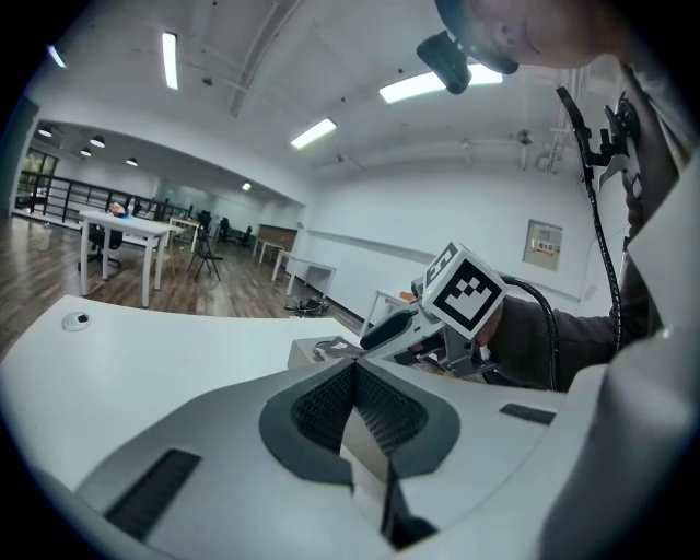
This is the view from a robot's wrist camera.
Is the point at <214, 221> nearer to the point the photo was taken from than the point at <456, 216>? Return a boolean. false
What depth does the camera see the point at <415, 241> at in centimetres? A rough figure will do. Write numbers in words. two hundred thirty-eight centimetres
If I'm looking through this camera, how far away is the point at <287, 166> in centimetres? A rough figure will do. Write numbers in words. three hundred fifty-nine centimetres
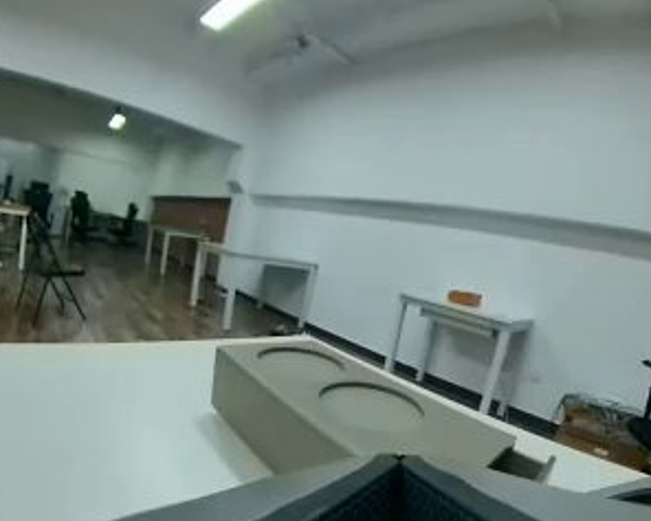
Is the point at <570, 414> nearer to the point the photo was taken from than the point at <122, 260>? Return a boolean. true
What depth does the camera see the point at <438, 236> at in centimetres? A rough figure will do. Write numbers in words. two hundred fifty-seven centimetres
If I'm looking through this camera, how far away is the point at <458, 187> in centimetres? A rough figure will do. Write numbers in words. two hundred forty-one centimetres
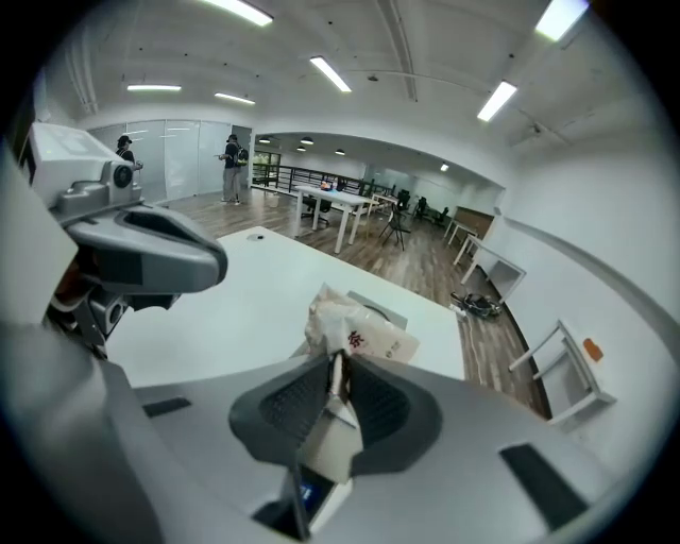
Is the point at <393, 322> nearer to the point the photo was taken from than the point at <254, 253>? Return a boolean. true
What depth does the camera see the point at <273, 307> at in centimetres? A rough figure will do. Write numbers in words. thirty centimetres
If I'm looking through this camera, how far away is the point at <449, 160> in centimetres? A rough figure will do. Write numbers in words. two hundred seventy-six centimetres
